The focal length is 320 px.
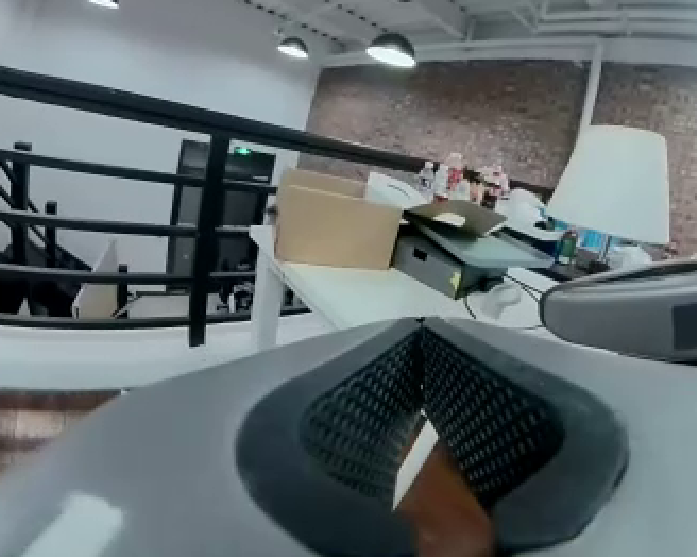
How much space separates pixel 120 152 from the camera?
15.725 ft

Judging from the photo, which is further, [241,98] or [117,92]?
[241,98]

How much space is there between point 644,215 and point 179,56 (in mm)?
6464

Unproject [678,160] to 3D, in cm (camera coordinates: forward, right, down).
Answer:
(171.8, 276.3, -76.2)

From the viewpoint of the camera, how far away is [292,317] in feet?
5.124

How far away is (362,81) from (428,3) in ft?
8.010

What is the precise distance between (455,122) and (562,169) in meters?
1.535

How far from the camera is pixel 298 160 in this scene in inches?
269.95

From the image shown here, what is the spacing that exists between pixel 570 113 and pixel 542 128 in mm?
336

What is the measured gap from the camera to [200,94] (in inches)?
197.44

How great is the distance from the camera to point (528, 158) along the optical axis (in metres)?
2.875

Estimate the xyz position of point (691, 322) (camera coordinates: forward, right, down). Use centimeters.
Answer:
(9.6, 14.0, 3.2)

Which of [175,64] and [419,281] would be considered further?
[175,64]

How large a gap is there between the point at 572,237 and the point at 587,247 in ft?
0.340

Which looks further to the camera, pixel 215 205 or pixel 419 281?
pixel 215 205

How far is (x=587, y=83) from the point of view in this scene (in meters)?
2.171

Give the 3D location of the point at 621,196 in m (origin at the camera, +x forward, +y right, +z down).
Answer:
(0.361, 0.400, -0.093)

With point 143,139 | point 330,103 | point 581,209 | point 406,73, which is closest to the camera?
point 581,209

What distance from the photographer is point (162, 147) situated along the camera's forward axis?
517.7cm

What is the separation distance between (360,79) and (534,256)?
5.544 m

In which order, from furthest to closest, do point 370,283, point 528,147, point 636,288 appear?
point 528,147 → point 370,283 → point 636,288

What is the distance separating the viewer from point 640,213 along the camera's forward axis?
0.354m

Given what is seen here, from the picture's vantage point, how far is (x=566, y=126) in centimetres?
245.8
